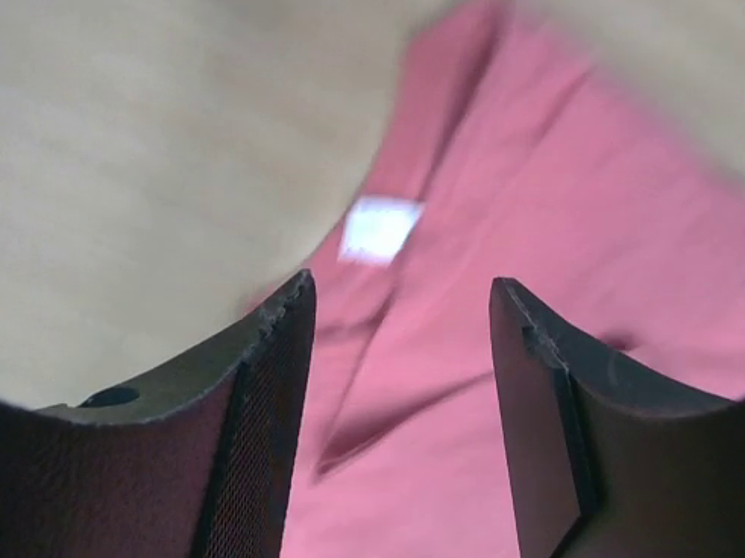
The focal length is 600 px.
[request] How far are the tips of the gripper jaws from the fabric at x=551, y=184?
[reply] About 0.167 m
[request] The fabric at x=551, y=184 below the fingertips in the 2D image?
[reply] No
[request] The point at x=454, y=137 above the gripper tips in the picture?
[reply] Yes
